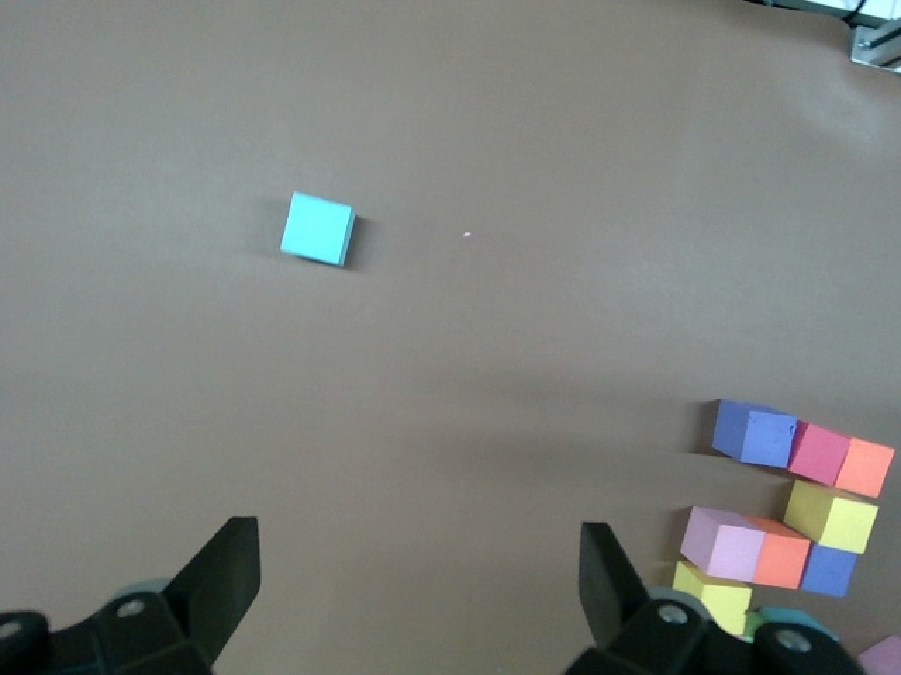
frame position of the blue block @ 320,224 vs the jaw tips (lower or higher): higher
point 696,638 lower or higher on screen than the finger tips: lower
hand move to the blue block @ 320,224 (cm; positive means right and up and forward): -12.5, 14.7, 39.5
